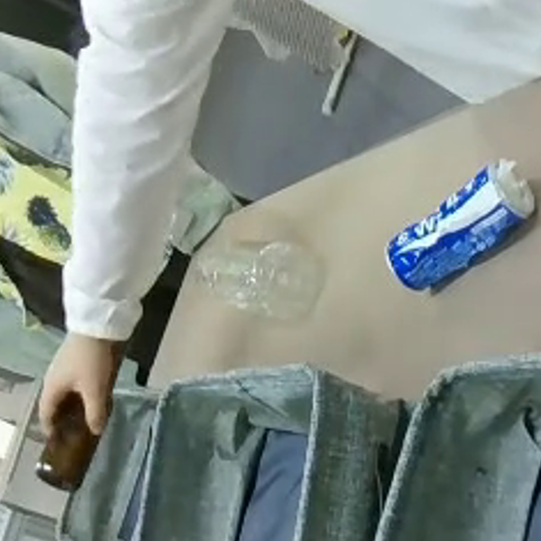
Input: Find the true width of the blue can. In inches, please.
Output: 2.1
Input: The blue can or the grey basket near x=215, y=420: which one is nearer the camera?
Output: blue can
